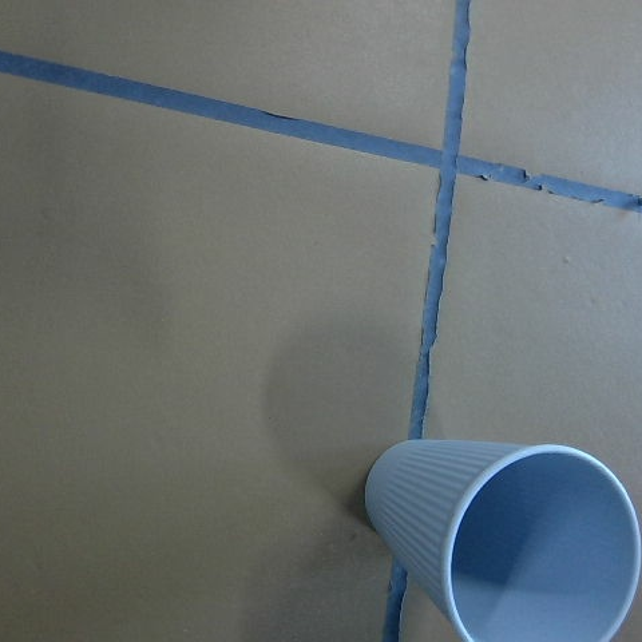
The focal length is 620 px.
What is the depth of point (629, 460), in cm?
36.0
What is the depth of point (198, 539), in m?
0.30
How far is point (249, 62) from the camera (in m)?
0.31
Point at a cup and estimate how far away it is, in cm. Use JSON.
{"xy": [518, 535], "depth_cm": 28.4}
